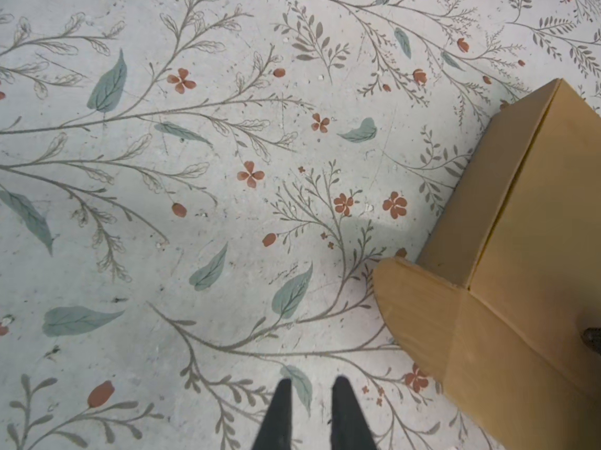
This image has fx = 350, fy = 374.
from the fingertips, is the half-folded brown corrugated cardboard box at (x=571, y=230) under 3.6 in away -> No
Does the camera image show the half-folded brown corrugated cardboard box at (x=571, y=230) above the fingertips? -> Yes
